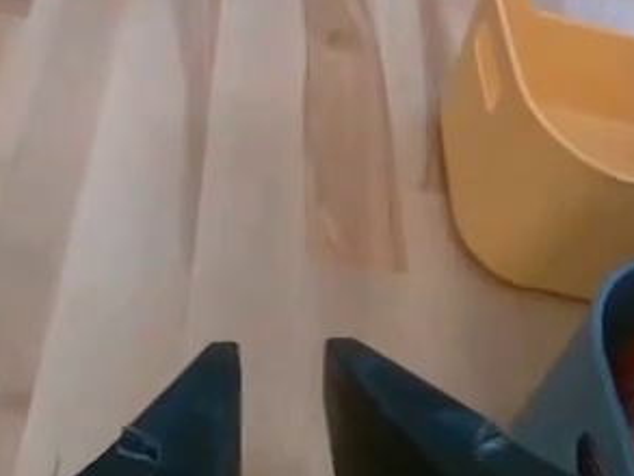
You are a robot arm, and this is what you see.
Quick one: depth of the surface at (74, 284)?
around 23.7 centimetres

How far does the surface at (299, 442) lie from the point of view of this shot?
around 22.7 centimetres

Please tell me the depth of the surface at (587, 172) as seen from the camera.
around 23.2 centimetres

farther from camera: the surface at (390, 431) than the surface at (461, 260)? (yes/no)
no

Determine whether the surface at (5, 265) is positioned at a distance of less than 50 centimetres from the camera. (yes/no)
yes

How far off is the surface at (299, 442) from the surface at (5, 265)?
around 11.7 centimetres

